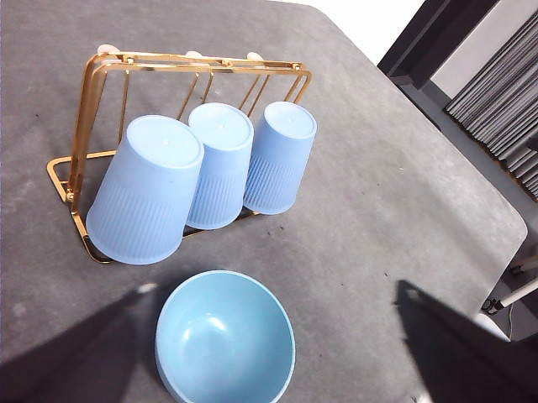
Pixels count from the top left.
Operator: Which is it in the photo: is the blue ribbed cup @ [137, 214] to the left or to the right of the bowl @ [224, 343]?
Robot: left
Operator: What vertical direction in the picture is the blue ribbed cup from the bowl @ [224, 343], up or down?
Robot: up
